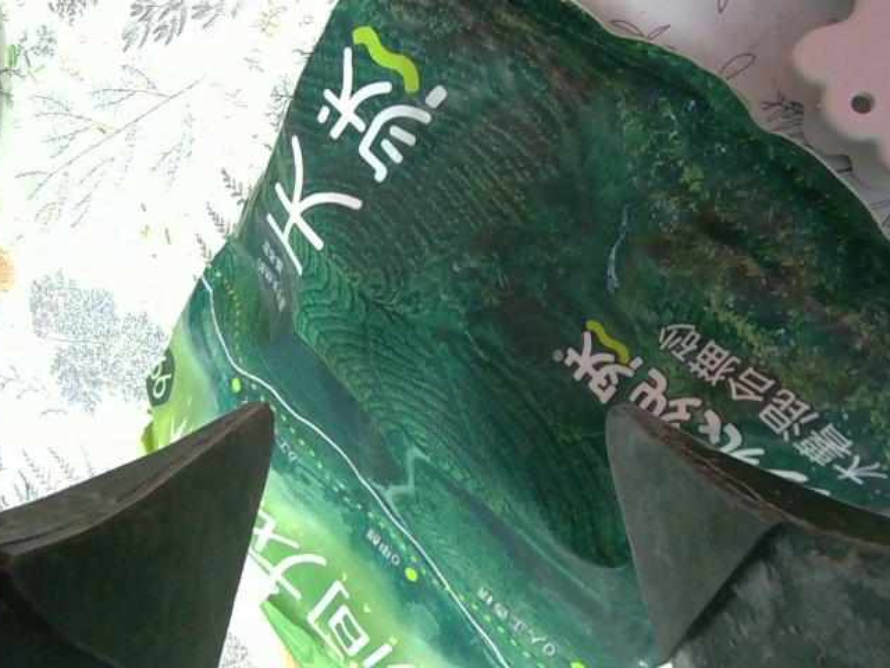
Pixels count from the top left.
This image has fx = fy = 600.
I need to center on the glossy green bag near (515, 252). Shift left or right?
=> It's right for the glossy green bag near (515, 252).
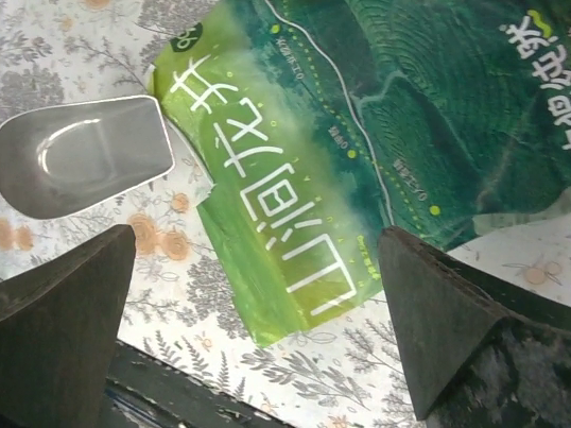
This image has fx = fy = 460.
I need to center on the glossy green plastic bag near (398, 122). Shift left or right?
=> It's right for the glossy green plastic bag near (398, 122).
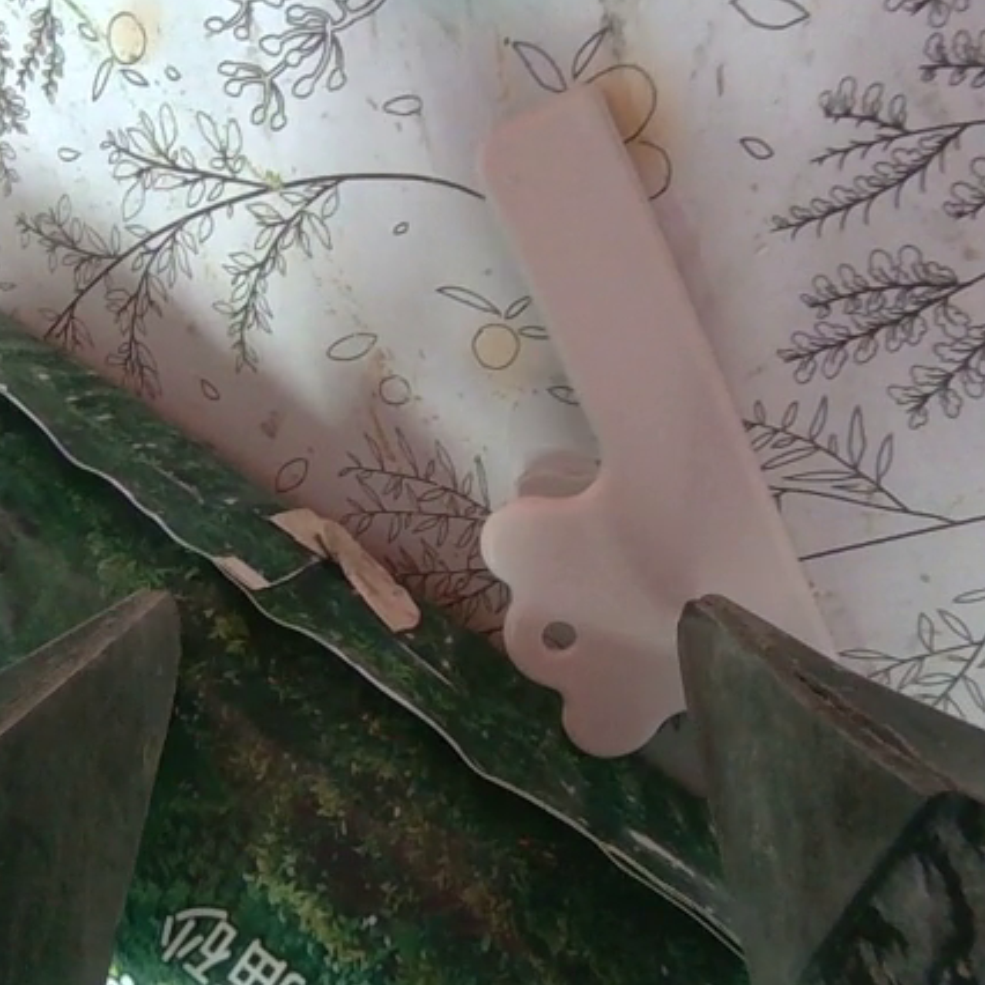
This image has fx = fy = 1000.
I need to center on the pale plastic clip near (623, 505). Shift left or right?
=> It's right for the pale plastic clip near (623, 505).
